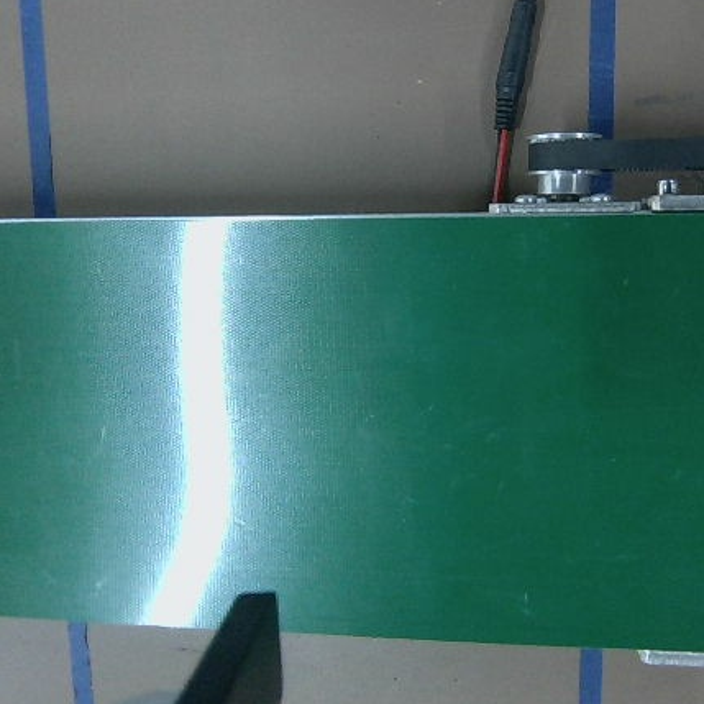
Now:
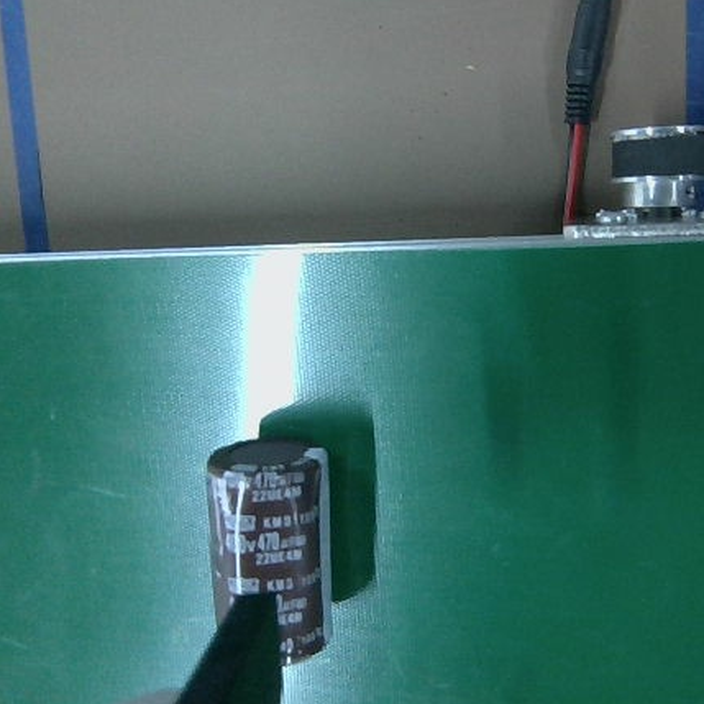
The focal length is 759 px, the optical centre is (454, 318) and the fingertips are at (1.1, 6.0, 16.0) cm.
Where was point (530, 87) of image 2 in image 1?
[467, 99]
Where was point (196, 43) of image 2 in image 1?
[192, 52]
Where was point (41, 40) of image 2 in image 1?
[57, 43]
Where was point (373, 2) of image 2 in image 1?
[343, 25]
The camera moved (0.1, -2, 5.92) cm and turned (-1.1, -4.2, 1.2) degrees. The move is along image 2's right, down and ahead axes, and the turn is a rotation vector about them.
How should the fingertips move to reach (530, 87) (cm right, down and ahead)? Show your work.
In image 1: (467, 99)
Lens distortion: small
Corrected for the turn = (467, 99) rotated by (1.1, 4.2, -1.2) degrees = (518, 81)
Disparity in x = 518 - 530 = -12 px
Pixels from centre = 518 - 454 = 64 px
Depth = (focal length · move right - pixels from centre · move ahead) / disparity = (759 · 0.1 - 64 · 5.92) / (-12) = (75.9 - 378.88) / (-12) = -302.98 / (-12) = 25.2 cm
Right of the camera = (x - centre x) · depth / focal length = (530 - 454) · 25.2 / 759 = 2.5 cm
Down from the camera = (y - centre y) · depth / focal length = (87 - 318) · 25.2 / 759 = -7.7 cm
Offset = (right, down, depth) - fingertips = (2.5, -7.7, 25.2) - (1.1, 6.0, 16.0) = (1.4, -13.7, 9.2) cm
Between the fingers? no
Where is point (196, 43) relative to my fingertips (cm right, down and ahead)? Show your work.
In image 1: (192, 52)
Lens distortion: small
Corrected for the turn = (192, 52) rotated by (1.1, 4.2, -1.2) degrees = (246, 47)
Disparity in x = 246 - 196 = 50 px
Pixels from centre = 246 - 454 = -208 px
Depth = (focal length · move right - pixels from centre · move ahead) / disparity = (759 · 0.1 - (-208) · 5.92) / 50 = (75.9 - (-1231.36)) / 50 = 1307.26 / 50 = 26.1 cm
Right of the camera = (x - centre x) · depth / focal length = (196 - 454) · 26.1 / 759 = -8.9 cm
Down from the camera = (y - centre y) · depth / focal length = (43 - 318) · 26.1 / 759 = -9.5 cm
Offset = (right, down, depth) - fingertips = (-8.9, -9.5, 26.1) - (1.1, 6.0, 16.0) = (-10.0, -15.5, 10.1) cm
Between the fingers? no
